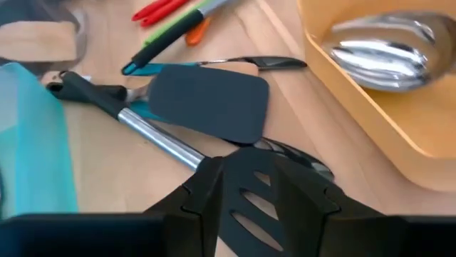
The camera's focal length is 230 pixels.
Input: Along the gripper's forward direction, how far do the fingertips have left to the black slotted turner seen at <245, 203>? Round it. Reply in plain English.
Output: Approximately 2 in.
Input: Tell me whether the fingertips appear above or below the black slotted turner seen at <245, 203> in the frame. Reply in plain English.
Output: In the frame, the fingertips are above the black slotted turner seen at <245, 203>.
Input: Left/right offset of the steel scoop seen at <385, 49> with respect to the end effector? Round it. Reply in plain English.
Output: It comes to 5 in to the right.
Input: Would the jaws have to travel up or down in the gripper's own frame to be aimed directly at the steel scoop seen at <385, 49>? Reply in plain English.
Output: You'd move up.
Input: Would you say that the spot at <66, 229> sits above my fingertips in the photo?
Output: No.
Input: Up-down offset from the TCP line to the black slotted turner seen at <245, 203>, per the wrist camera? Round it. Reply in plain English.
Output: Target offset 3 in down.
